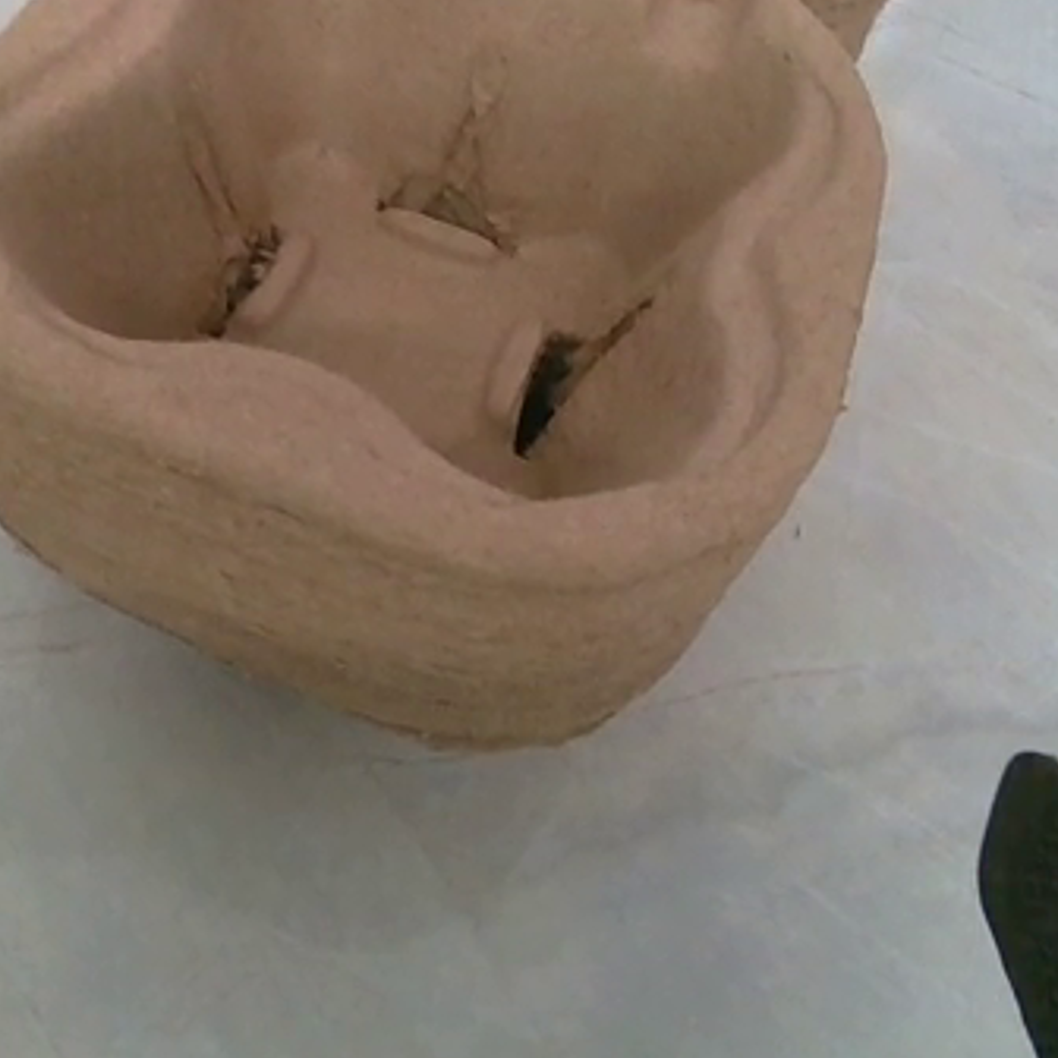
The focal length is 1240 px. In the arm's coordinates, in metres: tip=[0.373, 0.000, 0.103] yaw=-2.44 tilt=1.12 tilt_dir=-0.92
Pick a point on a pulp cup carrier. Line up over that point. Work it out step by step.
Pulp cup carrier: at (420, 281)
Going straight down, the gripper lands at: (299, 1043)
Error right in the image ~ 0.013 m
Error up in the image ~ 0.093 m
Image right, in the arm's axes = (cos(yaw), sin(yaw)) = (cos(-2.44), sin(-2.44)) = (-0.764, -0.645)
Image up, in the arm's axes = (-sin(yaw), cos(yaw)) = (0.645, -0.764)
Move = error right * image right + error up * image up = 0.013 * (-0.764, -0.645) + 0.093 * (0.645, -0.764) = (0.050, -0.079) m
New position = tip + move = (0.373, 0.000) + (0.050, -0.079) = (0.423, -0.079) m
Distance to move = sqrt(0.050**2 + (-0.079)**2) = 0.093 m
Lined up before moving (within 0.02 m)? 0.093 >= 0.02, so no
